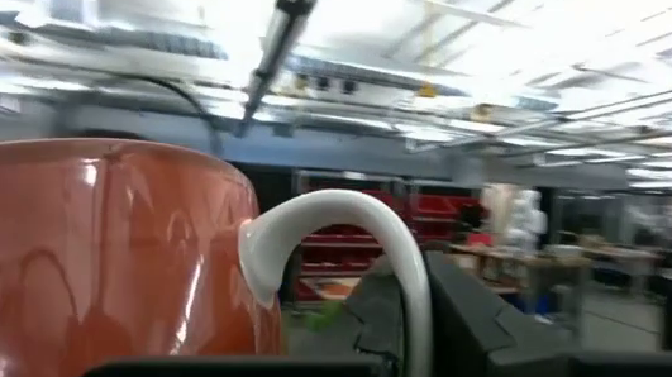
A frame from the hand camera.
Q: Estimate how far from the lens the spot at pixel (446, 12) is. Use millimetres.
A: 3337 mm or so.
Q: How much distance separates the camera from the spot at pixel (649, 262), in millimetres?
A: I'd say 4386 mm.
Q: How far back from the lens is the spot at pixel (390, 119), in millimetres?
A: I'd estimate 4814 mm.
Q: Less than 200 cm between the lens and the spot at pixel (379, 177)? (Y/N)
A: N
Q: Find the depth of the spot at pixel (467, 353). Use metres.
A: That's 0.062 m.
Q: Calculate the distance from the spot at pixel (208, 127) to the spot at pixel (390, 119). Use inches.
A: It comes to 81.1 in.
